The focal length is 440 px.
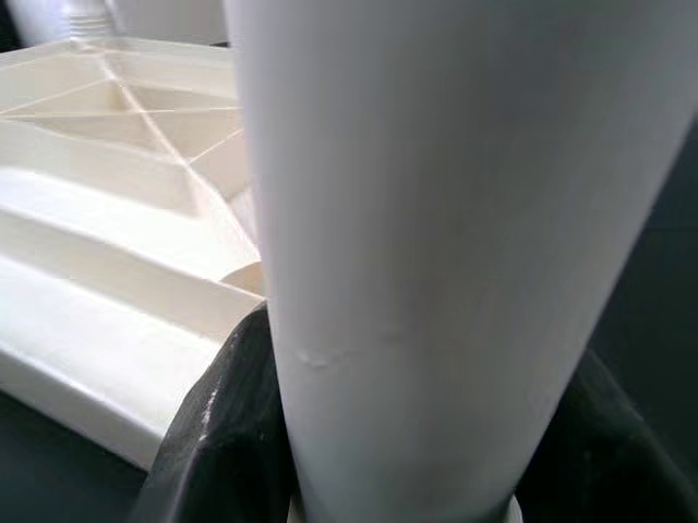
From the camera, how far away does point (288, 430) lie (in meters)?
0.062

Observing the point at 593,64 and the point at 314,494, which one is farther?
the point at 314,494

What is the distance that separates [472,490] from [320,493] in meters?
0.021

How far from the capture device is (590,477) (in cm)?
5.6

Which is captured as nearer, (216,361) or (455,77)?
(455,77)

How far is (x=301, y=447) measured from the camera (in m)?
0.061

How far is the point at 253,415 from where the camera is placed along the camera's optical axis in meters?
0.057

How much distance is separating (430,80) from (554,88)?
0.039ft

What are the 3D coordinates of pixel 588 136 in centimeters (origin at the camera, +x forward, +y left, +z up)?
(4.5, -2.5, 1.2)

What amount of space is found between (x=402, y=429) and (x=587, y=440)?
0.024 meters

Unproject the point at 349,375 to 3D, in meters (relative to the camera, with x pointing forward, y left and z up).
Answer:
(0.053, 0.000, -0.014)

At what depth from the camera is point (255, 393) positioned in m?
0.059

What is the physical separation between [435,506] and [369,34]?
0.185 feet

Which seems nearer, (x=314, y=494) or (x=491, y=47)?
(x=491, y=47)

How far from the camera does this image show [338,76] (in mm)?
44

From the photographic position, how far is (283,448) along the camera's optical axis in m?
0.061

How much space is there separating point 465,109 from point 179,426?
0.052 metres

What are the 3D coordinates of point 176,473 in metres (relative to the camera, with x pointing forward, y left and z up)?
(0.054, 0.021, -0.027)

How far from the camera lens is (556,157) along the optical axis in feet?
0.150

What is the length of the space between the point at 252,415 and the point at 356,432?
1.4cm

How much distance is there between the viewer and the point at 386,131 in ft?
0.148
